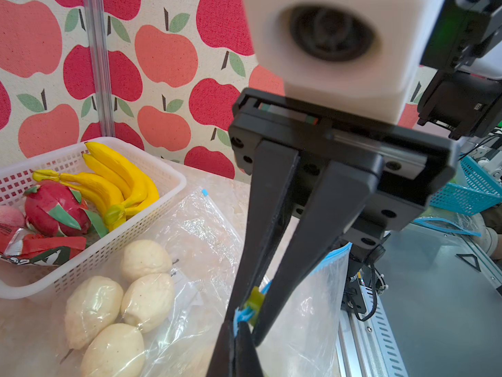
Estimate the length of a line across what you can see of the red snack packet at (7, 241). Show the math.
True size ≈ 4.5 cm
Edge pixels: (4, 259), (10, 225)
Size in pixels = √((10 - 4)² + (259 - 225)²) = 35 px
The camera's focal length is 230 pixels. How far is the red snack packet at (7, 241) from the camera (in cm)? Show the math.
Depth = focal length × true size / size in pixels = 230 × 4.5 / 35 = 29.6 cm
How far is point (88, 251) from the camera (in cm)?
33.4
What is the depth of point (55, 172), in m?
0.491
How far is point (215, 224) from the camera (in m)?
0.587
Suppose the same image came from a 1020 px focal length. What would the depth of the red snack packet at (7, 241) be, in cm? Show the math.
Depth = focal length × true size / size in pixels = 1020 × 4.5 / 35 = 131.1 cm
